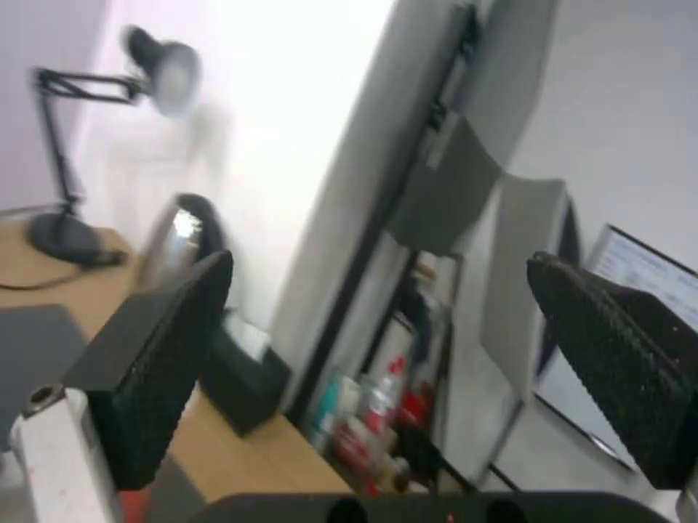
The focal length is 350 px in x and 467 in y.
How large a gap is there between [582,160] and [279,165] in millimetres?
2172

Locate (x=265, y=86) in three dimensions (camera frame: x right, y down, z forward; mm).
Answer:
(-203, -318, 846)

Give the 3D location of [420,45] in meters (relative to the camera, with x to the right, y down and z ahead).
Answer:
(0.179, -0.414, 0.894)

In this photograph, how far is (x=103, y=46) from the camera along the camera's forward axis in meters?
1.094

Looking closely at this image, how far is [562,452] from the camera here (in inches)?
91.50

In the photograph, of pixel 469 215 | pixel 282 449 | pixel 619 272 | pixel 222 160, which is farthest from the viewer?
pixel 619 272

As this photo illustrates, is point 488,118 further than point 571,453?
No

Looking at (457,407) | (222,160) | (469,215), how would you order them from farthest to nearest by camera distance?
(457,407)
(469,215)
(222,160)

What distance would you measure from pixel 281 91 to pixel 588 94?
2251 mm

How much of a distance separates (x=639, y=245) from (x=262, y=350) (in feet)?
7.312

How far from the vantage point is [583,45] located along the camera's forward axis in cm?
225.6

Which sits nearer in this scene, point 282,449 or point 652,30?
point 282,449

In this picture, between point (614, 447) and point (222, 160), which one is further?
point (614, 447)

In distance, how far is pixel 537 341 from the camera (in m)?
1.372

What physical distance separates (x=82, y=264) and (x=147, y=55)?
39.8 cm

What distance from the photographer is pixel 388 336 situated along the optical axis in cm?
173.1

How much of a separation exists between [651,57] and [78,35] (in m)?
2.876

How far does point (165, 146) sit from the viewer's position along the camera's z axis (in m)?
0.990

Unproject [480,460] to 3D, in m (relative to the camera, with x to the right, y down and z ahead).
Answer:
(0.966, 1.111, 2.606)

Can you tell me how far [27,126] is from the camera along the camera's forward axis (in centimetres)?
104.5

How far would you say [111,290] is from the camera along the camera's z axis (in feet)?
2.646

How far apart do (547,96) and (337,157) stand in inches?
84.91

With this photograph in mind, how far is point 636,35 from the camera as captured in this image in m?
2.149
